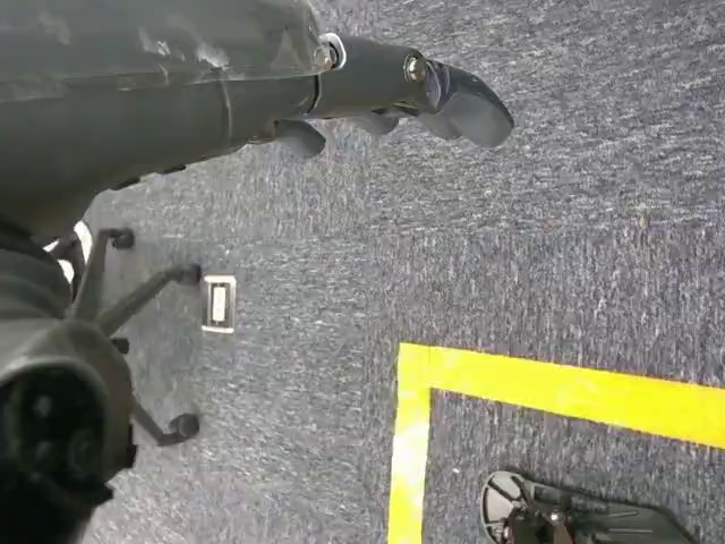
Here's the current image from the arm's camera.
The spot at (153,377) appears at a camera distance of 1244 millimeters.
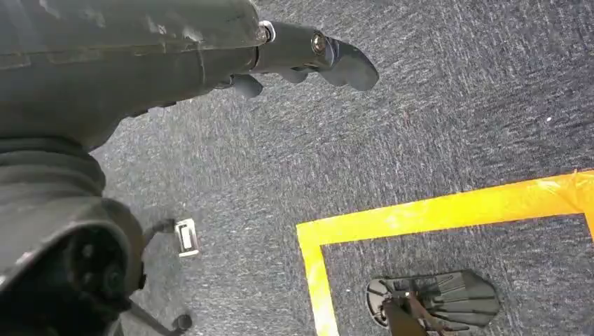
The spot at (550,227) appears at a camera distance of 457 millimeters.
